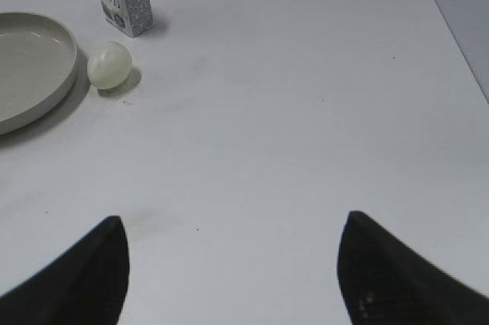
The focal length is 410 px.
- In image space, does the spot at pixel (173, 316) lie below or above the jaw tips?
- Below.
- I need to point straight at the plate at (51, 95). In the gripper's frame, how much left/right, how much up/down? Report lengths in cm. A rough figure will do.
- 19cm to the left, 4cm down.
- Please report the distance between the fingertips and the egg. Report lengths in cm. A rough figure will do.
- Approximately 38cm.
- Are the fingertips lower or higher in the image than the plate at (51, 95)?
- Lower.
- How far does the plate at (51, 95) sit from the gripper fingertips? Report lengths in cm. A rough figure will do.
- Roughly 39cm.
